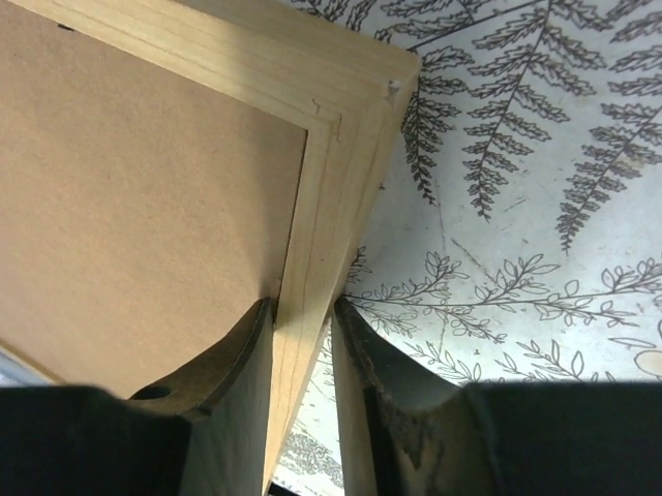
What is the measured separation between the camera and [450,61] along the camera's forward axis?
85 millimetres

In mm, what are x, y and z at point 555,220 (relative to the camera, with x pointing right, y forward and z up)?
(47, 97, 6)

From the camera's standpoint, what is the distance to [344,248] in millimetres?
122

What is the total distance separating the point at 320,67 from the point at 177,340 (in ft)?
0.538

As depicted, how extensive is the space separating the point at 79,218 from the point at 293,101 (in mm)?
121

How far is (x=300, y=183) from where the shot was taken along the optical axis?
0.111 m

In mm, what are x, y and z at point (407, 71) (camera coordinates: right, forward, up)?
(14, 85, 33)

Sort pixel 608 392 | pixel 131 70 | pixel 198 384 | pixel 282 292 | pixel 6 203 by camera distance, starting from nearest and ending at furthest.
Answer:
1. pixel 608 392
2. pixel 198 384
3. pixel 131 70
4. pixel 282 292
5. pixel 6 203

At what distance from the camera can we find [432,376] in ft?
0.272

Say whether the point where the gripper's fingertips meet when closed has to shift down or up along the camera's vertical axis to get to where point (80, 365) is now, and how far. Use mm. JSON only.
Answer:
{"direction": "down", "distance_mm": 71}

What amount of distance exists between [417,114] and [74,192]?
0.130 m

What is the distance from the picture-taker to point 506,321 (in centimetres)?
12.3

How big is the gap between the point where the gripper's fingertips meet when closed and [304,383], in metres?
0.054

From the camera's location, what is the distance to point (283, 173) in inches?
4.37

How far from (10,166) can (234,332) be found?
0.424ft

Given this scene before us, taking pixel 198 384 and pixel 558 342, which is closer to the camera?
pixel 198 384

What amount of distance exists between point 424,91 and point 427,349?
8.5 centimetres

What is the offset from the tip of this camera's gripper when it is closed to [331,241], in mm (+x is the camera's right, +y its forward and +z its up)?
(10, -27, 22)

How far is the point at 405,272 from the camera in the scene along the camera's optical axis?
4.97 inches

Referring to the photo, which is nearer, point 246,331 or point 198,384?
point 198,384

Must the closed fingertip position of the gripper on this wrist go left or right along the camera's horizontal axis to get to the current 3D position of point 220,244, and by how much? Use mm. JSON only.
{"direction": "left", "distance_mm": 26}

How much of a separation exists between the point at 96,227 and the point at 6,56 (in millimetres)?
67

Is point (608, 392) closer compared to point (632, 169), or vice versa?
point (608, 392)

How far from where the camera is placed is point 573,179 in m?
0.090

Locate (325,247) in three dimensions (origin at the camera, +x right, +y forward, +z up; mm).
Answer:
(-2, 124, 0)

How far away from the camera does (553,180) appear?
0.091 m

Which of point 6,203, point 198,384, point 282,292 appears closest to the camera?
point 198,384
